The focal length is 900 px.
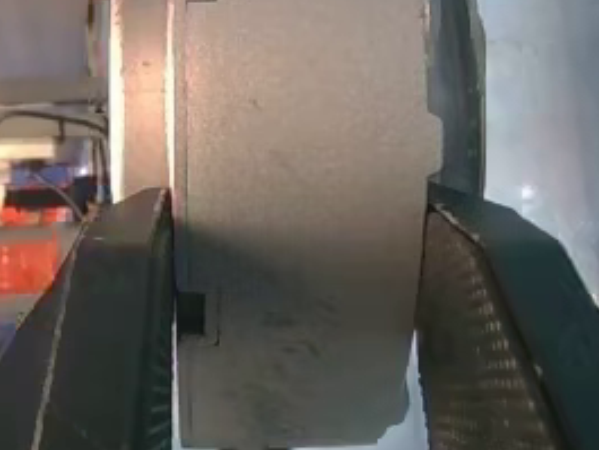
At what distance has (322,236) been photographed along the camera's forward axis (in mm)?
89

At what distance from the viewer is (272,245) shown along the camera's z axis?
0.09m

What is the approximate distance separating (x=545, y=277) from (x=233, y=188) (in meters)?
0.03

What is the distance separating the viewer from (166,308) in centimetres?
7.8

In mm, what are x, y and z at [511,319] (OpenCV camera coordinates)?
(16, 7, 73)

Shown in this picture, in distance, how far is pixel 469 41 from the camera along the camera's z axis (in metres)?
0.11

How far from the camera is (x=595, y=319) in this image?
2.97 inches

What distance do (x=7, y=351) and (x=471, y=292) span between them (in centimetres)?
3.9

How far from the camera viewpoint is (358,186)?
0.289ft

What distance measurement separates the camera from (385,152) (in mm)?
88

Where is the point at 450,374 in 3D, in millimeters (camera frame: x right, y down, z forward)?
(13, 13, 85)

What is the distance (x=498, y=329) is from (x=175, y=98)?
3.7 centimetres

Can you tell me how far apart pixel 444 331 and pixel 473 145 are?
0.098 feet

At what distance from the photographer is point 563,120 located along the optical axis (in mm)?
190

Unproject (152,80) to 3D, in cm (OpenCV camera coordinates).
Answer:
(-1.7, -1.7, 10.2)

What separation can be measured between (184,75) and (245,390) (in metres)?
0.03

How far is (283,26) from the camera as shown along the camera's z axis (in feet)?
0.29

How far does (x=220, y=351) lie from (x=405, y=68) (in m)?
0.03
